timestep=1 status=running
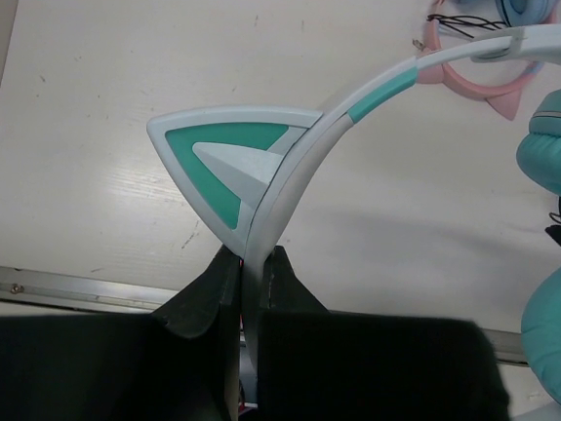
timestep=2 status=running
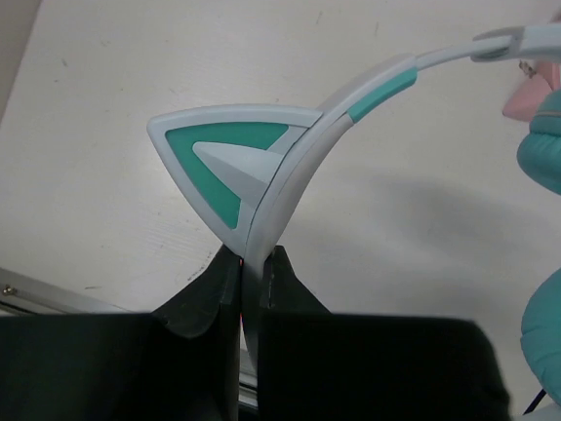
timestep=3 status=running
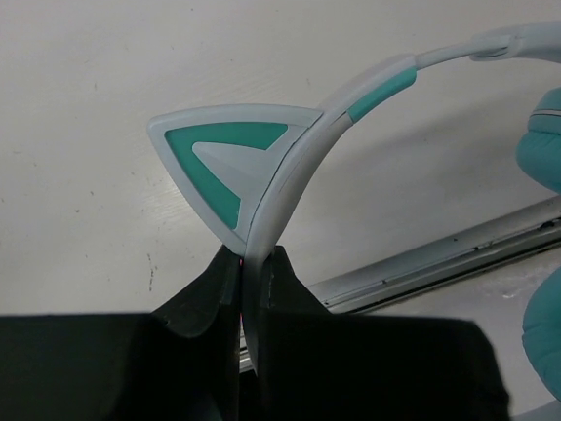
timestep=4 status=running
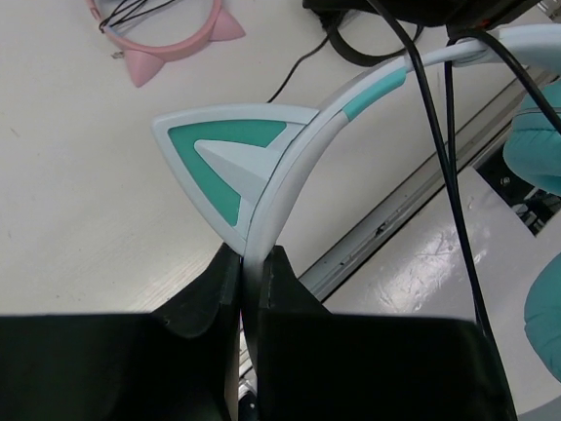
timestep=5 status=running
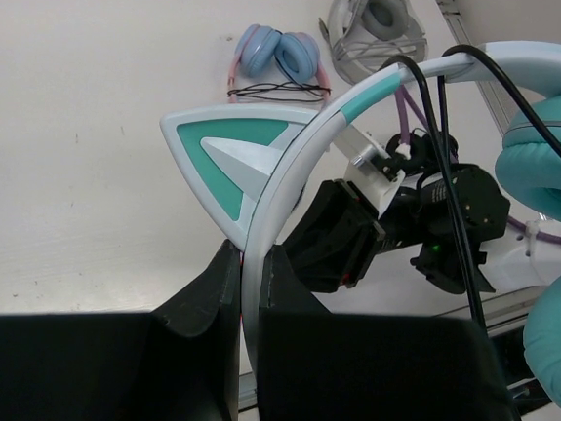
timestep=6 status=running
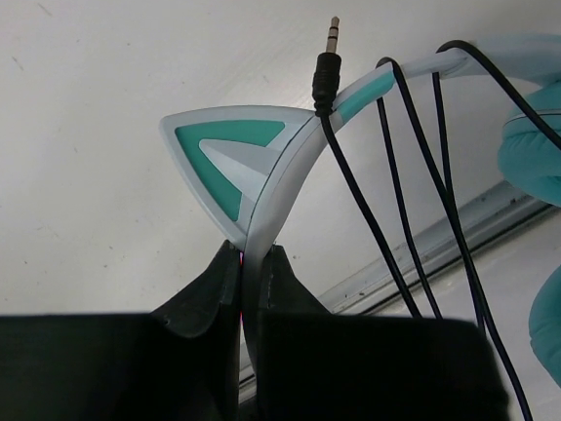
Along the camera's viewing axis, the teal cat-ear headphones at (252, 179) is 12.9 centimeters out.
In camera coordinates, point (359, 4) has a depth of 28.9 centimeters.
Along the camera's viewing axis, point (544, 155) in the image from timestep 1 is 13.1 centimeters out.
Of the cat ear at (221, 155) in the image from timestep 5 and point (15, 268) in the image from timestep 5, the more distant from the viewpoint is point (15, 268) in the image from timestep 5.
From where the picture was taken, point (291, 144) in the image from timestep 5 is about 12.4 centimeters away.
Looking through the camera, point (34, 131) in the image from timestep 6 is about 39.7 centimeters away.
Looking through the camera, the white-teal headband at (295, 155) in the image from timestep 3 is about 11.4 centimeters away.
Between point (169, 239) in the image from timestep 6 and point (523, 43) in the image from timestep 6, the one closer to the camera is point (523, 43) in the image from timestep 6.
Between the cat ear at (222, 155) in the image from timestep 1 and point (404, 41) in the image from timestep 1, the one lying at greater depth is point (404, 41) in the image from timestep 1.
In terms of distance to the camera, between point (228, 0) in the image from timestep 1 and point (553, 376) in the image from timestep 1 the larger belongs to point (228, 0) in the image from timestep 1.
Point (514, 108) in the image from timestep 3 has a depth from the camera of 34.4 centimeters.
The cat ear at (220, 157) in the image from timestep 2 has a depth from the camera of 11.5 centimeters.
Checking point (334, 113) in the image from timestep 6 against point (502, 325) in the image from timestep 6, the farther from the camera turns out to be point (502, 325) in the image from timestep 6.
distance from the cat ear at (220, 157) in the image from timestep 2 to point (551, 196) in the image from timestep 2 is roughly 43.6 centimeters
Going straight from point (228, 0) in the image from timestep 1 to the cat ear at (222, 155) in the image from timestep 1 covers 48.5 centimeters.
